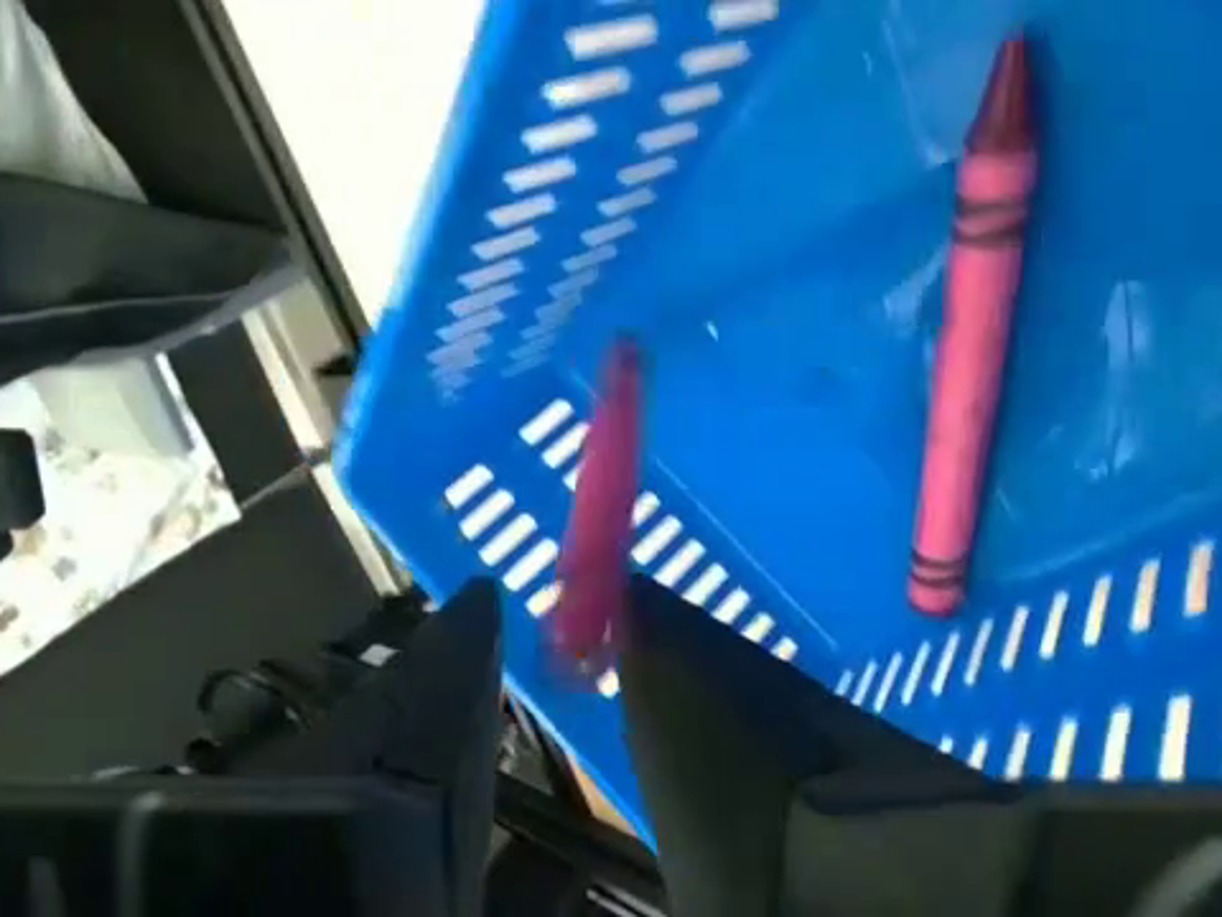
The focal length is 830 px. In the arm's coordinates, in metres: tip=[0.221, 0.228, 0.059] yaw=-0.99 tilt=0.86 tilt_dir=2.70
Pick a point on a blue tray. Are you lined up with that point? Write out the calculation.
Blue tray: pixel (688, 194)
Spot straight below the gripper: (813, 389)
Gap right in the image ≈ -0.030 m
Gap up in the image ≈ 0.026 m
Image right, in the arm's axes = (cos(yaw), sin(yaw)) = (cos(-0.99), sin(-0.99)) = (0.549, -0.836)
Image up, in the arm's axes = (-sin(yaw), cos(yaw)) = (0.836, 0.549)
Move = gap right * image right + gap up * image up = -0.030 * (0.549, -0.836) + 0.026 * (0.836, 0.549) = (0.005, 0.039) m
Target = tip + move = (0.221, 0.228) + (0.005, 0.039) = (0.226, 0.267) m
Distance to move = sqrt(0.005^2 + 0.039^2) = 0.039 m
Lined up (within 0.02 m)? 0.039 >= 0.02, so no
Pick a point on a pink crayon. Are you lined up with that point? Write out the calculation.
Pink crayon: pixel (999, 149)
Spot straight below the gripper: (813, 389)
Gap right in the image ≈ 0.014 m
Gap up in the image ≈ 0.049 m
Image right, in the arm's axes = (cos(yaw), sin(yaw)) = (cos(-0.99), sin(-0.99)) = (0.549, -0.836)
Image up, in the arm's axes = (-sin(yaw), cos(yaw)) = (0.836, 0.549)
Move = gap right * image right + gap up * image up = 0.014 * (0.549, -0.836) + 0.049 * (0.836, 0.549) = (0.049, 0.015) m
Target = tip + move = (0.221, 0.228) + (0.049, 0.015) = (0.270, 0.243) m
Distance to move = sqrt(0.049^2 + 0.015^2) = 0.051 m
Lined up (within 0.02 m)? 0.051 >= 0.02, so no
